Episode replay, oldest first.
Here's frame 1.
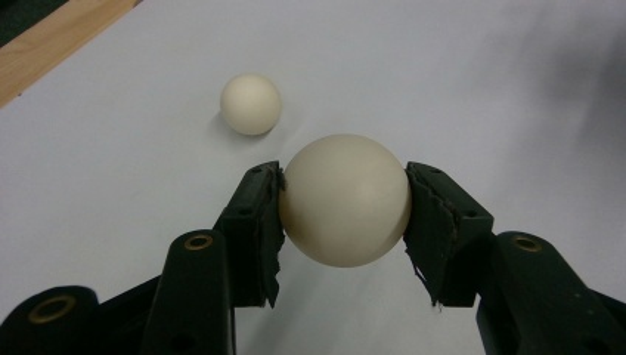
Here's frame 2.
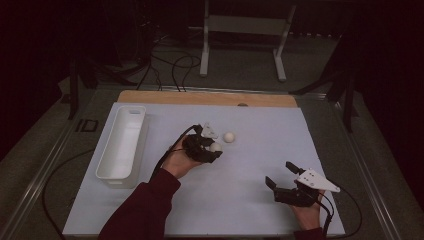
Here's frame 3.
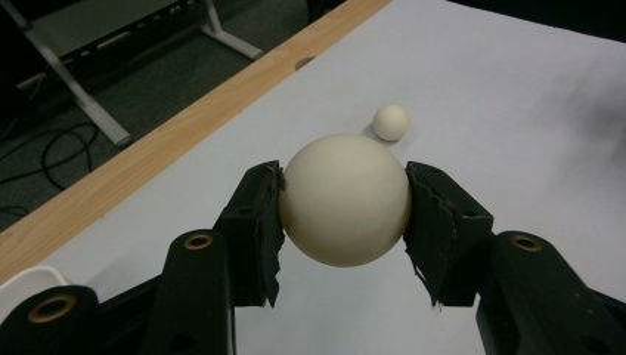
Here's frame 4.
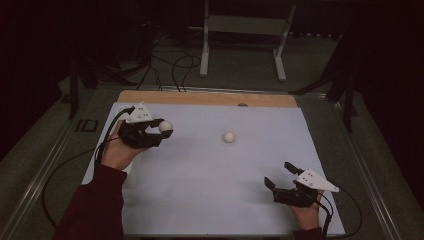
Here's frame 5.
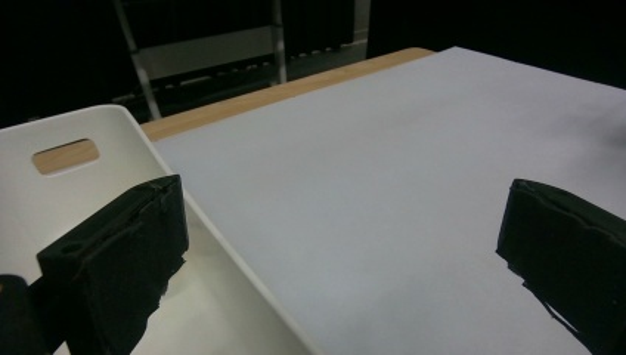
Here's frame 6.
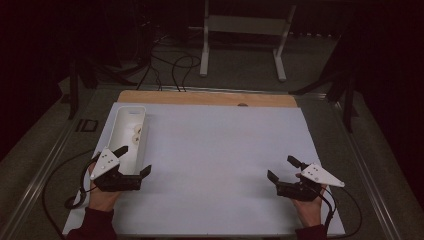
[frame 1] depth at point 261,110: 20.1 centimetres
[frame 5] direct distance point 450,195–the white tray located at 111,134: 29.7 centimetres
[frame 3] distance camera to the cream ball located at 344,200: 7.4 centimetres
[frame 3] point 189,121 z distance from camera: 44.8 centimetres
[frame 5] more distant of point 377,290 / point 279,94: Point 279,94
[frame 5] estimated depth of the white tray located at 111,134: 25.2 centimetres
